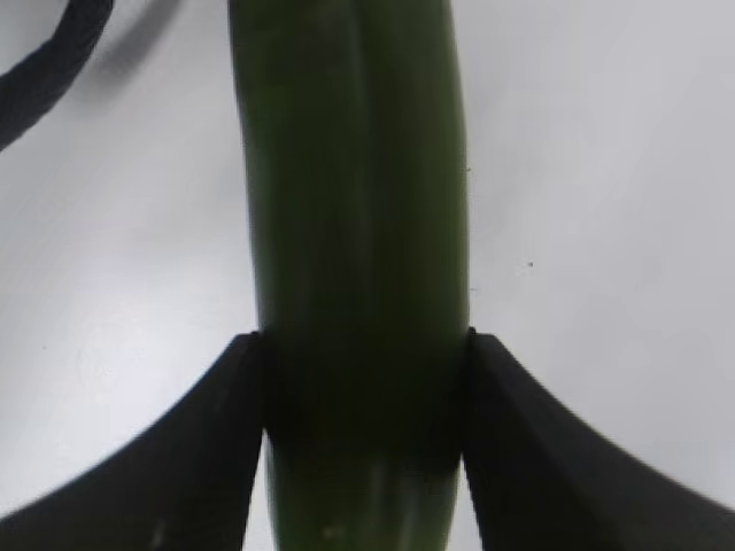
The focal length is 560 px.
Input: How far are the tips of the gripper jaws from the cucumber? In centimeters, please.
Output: About 6.0 cm.
